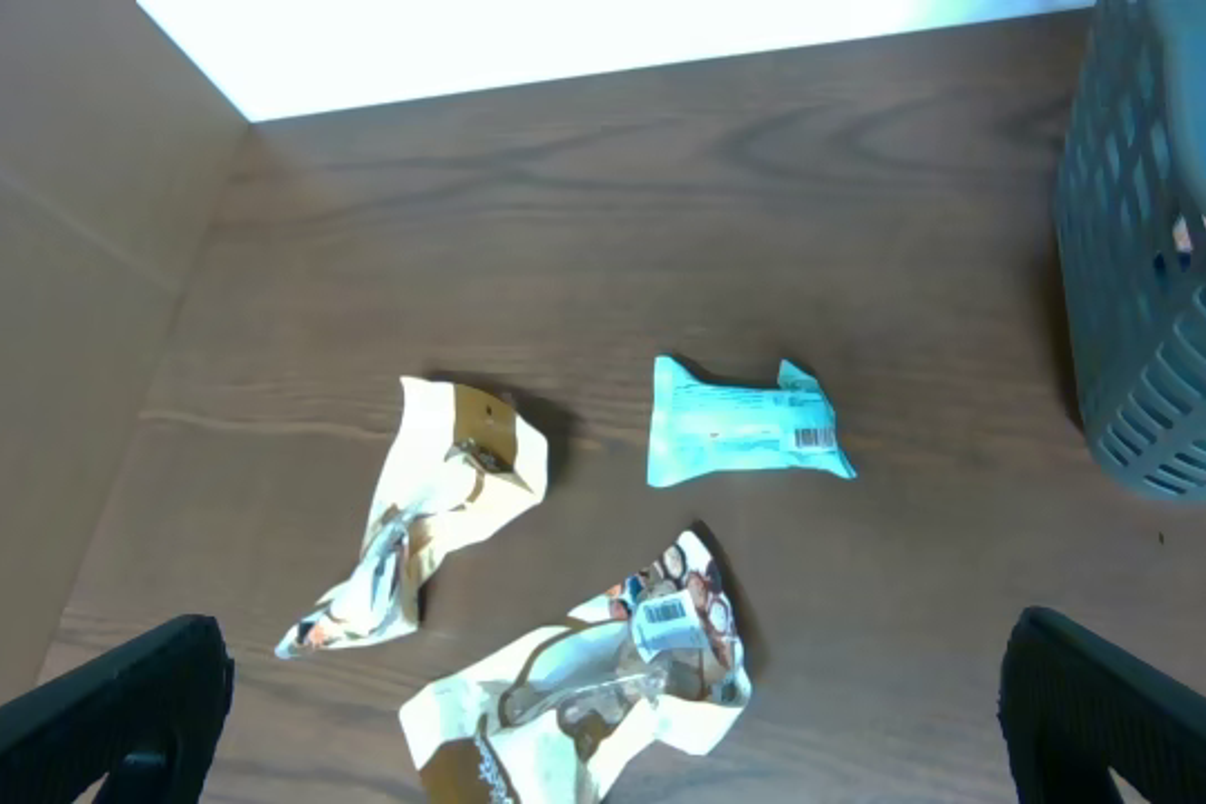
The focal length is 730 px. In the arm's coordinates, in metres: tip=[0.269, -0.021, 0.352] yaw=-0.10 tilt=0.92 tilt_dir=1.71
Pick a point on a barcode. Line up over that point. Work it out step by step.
Barcode: at (805, 436)
Where the gripper would land: (753, 714)
Gap right in the image: about 0.046 m
Gap up in the image: about 0.150 m
Image right, in the arm's axes = (cos(yaw), sin(yaw)) = (cos(-0.10), sin(-0.10)) = (0.995, -0.100)
Image up, in the arm's axes = (-sin(yaw), cos(yaw)) = (0.100, 0.995)
Move = gap right * image right + gap up * image up = 0.046 * (0.995, -0.100) + 0.150 * (0.100, 0.995) = (0.061, 0.145) m
Goal = tip + move = (0.269, -0.021) + (0.061, 0.145) = (0.330, 0.124) m
Length of the move = sqrt(0.061^2 + 0.145^2) = 0.157 m
Lined up before moving (within 0.02 m)? 0.157 >= 0.02, so no
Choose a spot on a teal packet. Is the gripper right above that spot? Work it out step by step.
Teal packet: at (726, 427)
Where the gripper would land: (753, 714)
Gap right in the image: about 0.001 m
Gap up in the image: about 0.160 m
Image right, in the arm's axes = (cos(yaw), sin(yaw)) = (cos(-0.10), sin(-0.10)) = (0.995, -0.100)
Image up, in the arm's axes = (-sin(yaw), cos(yaw)) = (0.100, 0.995)
Move = gap right * image right + gap up * image up = 0.001 * (0.995, -0.100) + 0.160 * (0.100, 0.995) = (0.017, 0.159) m
Goal = tip + move = (0.269, -0.021) + (0.017, 0.159) = (0.286, 0.138) m
Length of the move = sqrt(0.017^2 + 0.159^2) = 0.160 m
Lined up (within 0.02 m)? 0.160 >= 0.02, so no
